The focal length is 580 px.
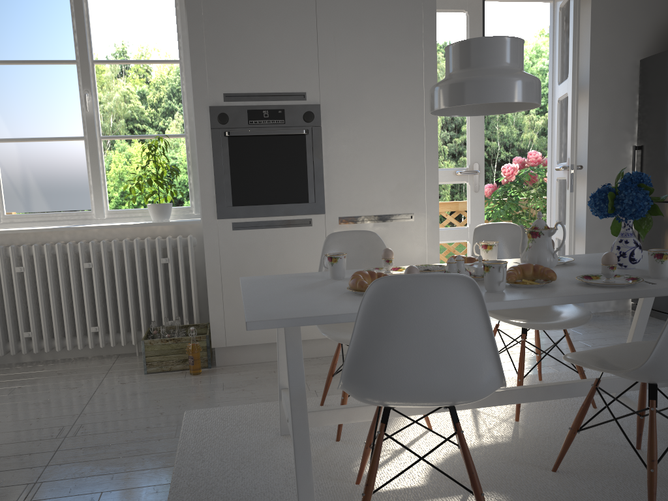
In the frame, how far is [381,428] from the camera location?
161cm

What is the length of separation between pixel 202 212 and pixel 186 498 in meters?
1.68

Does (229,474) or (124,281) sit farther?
(124,281)

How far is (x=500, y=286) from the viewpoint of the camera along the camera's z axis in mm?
1790

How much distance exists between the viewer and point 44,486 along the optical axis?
2.05m

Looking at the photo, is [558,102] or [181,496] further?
[558,102]

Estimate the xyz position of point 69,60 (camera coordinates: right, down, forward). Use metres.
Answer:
(-1.64, -1.32, 3.58)

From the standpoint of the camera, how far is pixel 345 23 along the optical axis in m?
3.19

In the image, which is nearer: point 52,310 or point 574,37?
point 52,310

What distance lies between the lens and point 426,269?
194 cm

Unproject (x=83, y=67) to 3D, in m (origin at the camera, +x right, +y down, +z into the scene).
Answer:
(-1.56, -1.28, 3.59)

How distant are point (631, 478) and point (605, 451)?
0.66 ft

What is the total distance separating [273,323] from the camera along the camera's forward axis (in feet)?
5.13

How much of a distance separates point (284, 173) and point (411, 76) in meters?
0.91

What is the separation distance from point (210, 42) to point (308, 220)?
1.08 m

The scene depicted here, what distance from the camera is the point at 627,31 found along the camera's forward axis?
13.2ft

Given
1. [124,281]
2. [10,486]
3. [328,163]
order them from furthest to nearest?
1. [124,281]
2. [328,163]
3. [10,486]

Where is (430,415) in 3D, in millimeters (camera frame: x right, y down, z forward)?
(418, 620, 2512)

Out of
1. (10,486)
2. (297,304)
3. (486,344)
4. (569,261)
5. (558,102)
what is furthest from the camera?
(558,102)

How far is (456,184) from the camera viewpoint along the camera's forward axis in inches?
522

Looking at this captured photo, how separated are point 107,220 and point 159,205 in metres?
0.43

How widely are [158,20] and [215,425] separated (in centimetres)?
1090

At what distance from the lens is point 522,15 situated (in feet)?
41.0
